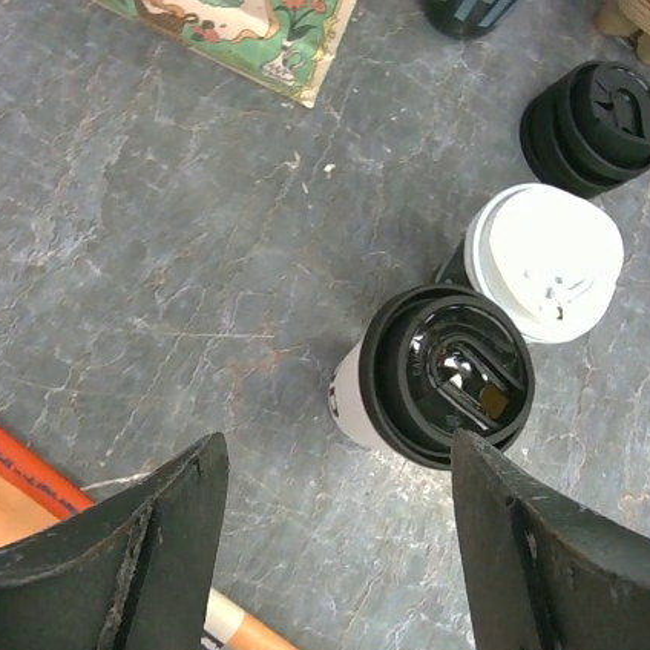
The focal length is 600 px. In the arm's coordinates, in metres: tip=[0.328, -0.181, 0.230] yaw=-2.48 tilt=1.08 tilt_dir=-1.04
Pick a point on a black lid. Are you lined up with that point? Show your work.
Black lid: pixel (446, 367)
Going straight down, the gripper lands at: (253, 463)
Error right in the picture ≈ 0.074 m
Error up in the picture ≈ 0.040 m
Picture right, in the arm's axes = (cos(yaw), sin(yaw)) = (cos(-2.48), sin(-2.48)) = (-0.789, -0.614)
Picture up, in the arm's axes = (-sin(yaw), cos(yaw)) = (0.614, -0.789)
Move = error right * picture right + error up * picture up = 0.074 * (-0.789, -0.614) + 0.040 * (0.614, -0.789) = (-0.034, -0.077) m
New position = tip + move = (0.328, -0.181) + (-0.034, -0.077) = (0.294, -0.258) m
Distance to move = sqrt((-0.034)^2 + (-0.077)^2) = 0.084 m
Lined up (within 0.02 m)? 0.084 >= 0.02, so no
